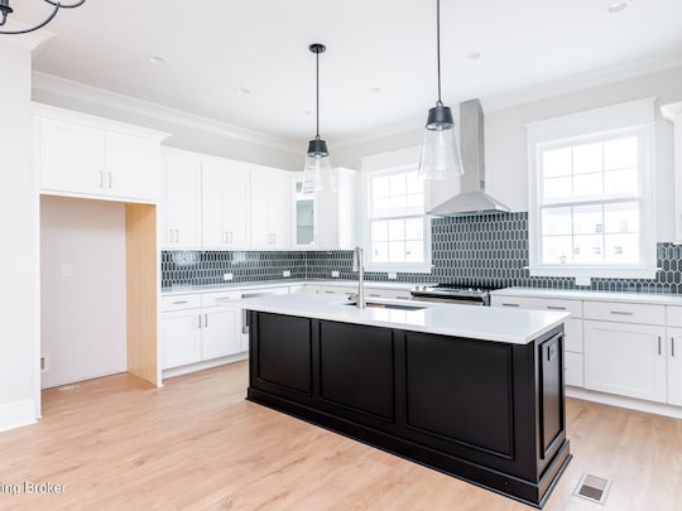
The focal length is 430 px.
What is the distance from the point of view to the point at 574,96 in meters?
4.27

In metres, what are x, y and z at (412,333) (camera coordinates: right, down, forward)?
(0.43, 0.48, 2.63)

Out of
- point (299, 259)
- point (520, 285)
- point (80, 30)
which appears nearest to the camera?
point (80, 30)

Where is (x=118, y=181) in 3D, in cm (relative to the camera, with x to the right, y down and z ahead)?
(-202, -67, 385)

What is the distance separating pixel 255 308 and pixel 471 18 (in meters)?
2.62

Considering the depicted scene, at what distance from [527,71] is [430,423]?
327cm

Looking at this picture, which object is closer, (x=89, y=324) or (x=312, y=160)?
(x=312, y=160)

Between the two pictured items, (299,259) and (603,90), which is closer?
(603,90)

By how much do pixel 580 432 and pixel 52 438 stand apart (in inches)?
145

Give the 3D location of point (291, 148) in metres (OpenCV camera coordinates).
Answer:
(-0.75, -1.60, 6.40)

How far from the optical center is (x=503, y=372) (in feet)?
7.51

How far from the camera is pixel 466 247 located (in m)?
5.00

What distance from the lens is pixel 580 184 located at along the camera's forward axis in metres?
4.29

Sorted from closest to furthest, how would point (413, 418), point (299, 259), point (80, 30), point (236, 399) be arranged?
1. point (413, 418)
2. point (80, 30)
3. point (236, 399)
4. point (299, 259)

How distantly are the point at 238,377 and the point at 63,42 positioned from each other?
10.9 ft

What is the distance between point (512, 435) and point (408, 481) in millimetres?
622

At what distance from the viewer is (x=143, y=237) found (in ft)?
14.3

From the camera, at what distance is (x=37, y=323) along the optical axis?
329 centimetres

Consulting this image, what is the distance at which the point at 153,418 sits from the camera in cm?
333

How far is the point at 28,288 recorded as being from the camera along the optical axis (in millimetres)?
3219

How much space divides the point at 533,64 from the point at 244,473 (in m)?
3.99

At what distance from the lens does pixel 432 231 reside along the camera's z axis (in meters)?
5.32

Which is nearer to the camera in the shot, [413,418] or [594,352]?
[413,418]
